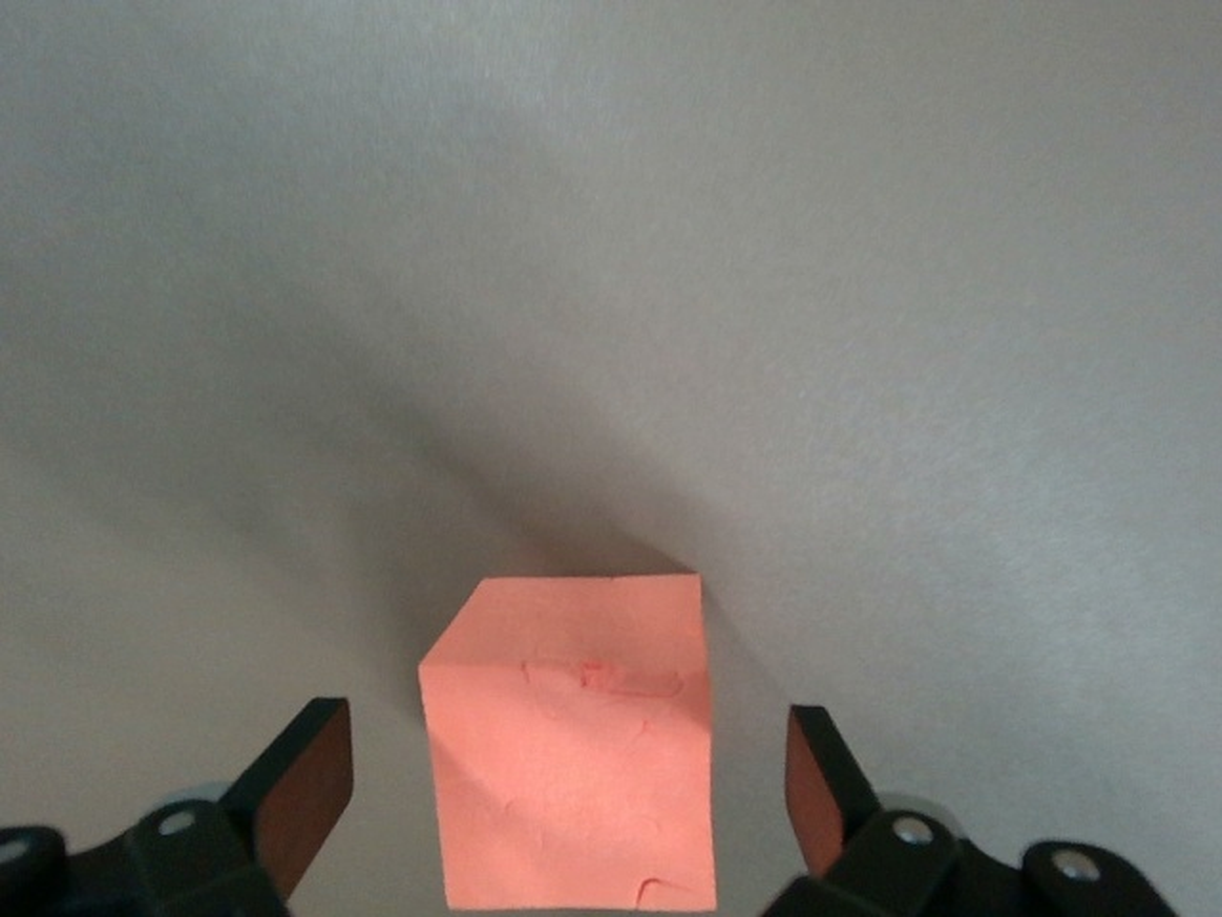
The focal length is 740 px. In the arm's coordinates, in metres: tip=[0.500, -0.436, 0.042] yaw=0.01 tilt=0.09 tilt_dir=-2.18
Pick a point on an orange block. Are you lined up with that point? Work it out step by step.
Orange block: pixel (566, 686)
Going straight down, the gripper lands at: (570, 746)
Error right in the image ≈ 0.002 m
Error up in the image ≈ 0.023 m
Image right, in the arm's axes = (cos(yaw), sin(yaw)) = (cos(0.01), sin(0.01)) = (1.000, 0.010)
Image up, in the arm's axes = (-sin(yaw), cos(yaw)) = (-0.010, 1.000)
Move = error right * image right + error up * image up = 0.002 * (1.000, 0.010) + 0.023 * (-0.010, 1.000) = (0.002, 0.023) m
New position = tip + move = (0.500, -0.436) + (0.002, 0.023) = (0.502, -0.413) m
Length of the move = sqrt(0.002^2 + 0.023^2) = 0.023 m
Lined up (within 0.02 m)? 0.023 >= 0.02, so no
